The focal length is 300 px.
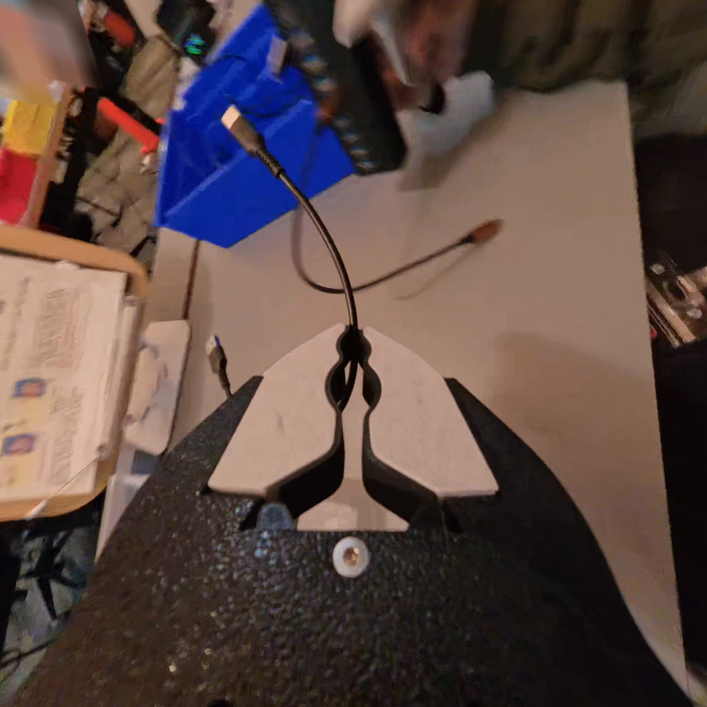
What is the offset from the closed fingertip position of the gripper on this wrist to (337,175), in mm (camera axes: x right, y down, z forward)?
(-19, -206, 218)

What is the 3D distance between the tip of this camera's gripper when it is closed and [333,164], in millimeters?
291

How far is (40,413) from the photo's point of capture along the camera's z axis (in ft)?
1.158

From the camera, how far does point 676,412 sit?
197 millimetres

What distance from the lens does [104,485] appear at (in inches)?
14.85

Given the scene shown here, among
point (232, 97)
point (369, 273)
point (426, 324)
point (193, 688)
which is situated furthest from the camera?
point (232, 97)

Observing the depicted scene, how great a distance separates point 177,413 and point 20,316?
0.224 meters

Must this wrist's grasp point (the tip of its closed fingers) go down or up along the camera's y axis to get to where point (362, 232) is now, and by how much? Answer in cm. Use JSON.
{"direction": "up", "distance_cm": 12.8}

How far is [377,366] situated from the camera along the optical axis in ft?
0.325

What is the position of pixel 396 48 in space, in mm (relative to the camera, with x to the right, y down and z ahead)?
(27, -192, 186)

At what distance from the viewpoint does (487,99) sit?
28.2cm

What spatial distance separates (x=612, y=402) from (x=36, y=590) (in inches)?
144.26

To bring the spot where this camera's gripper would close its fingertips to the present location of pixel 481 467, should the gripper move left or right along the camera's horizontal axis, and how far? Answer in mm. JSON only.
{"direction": "right", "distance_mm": 30}

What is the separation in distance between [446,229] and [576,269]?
11.4cm

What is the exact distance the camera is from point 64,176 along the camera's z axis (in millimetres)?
1395

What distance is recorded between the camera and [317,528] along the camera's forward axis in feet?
0.992

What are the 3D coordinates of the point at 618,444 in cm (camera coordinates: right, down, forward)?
(17.0, 5.8, 19.0)

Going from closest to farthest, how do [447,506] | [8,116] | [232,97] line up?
[447,506]
[232,97]
[8,116]

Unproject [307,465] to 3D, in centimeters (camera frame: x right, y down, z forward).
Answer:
(-1.1, 2.6, 6.8)

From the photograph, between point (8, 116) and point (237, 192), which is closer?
point (237, 192)

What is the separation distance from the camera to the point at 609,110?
0.226 metres

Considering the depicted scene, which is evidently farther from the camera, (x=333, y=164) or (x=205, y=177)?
(x=205, y=177)

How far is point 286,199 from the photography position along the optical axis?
1.281ft

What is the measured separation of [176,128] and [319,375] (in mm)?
574

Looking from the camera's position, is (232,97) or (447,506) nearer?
(447,506)

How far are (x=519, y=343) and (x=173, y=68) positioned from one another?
4.250 metres

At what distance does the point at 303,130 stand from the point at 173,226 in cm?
23.7
